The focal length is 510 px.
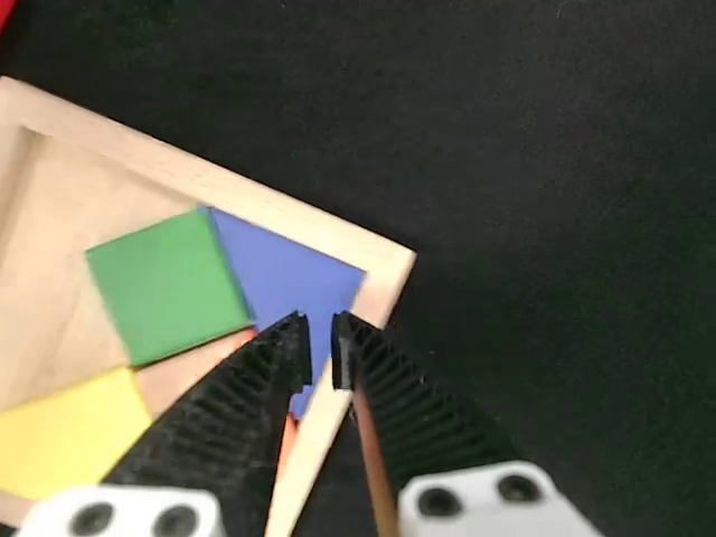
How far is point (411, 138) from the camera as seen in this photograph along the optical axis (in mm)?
148

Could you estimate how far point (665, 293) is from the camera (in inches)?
6.13

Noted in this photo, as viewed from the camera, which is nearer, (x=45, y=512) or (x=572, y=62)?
(x=45, y=512)

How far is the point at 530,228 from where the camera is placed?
0.152 m

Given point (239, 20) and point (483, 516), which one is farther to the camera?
point (239, 20)

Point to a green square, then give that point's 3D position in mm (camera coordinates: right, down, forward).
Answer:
(169, 285), at (-51, 7, 143)

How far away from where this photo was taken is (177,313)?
0.471ft

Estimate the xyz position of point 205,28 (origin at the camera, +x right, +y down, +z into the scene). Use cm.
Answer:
(-4.1, -6.6, 14.4)

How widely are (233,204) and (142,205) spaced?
0.090ft

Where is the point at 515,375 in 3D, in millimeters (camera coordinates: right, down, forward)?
(51, 35, 157)

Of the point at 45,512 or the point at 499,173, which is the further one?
the point at 499,173

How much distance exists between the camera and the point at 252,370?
10.8cm

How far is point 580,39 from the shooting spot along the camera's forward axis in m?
0.146

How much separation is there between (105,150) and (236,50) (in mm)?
46

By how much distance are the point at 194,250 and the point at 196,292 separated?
1.2cm

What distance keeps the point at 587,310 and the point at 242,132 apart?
0.382 feet

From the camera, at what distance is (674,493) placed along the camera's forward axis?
0.536ft

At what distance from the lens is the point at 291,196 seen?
0.149 m
